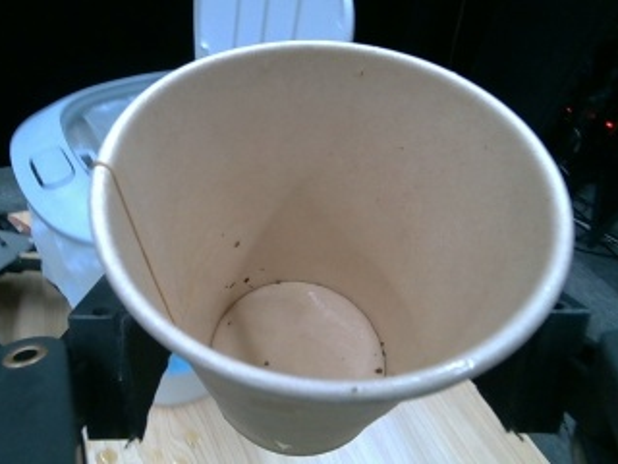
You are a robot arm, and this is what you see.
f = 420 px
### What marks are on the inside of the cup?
small dark specks

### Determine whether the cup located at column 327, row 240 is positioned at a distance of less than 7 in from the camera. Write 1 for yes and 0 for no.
1

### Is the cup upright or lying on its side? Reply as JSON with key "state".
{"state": "upright"}

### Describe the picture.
A paper cup with a few dark specks inside is between black gripper fingers above a wooden surface, with a pale blue bin-like container behind it.

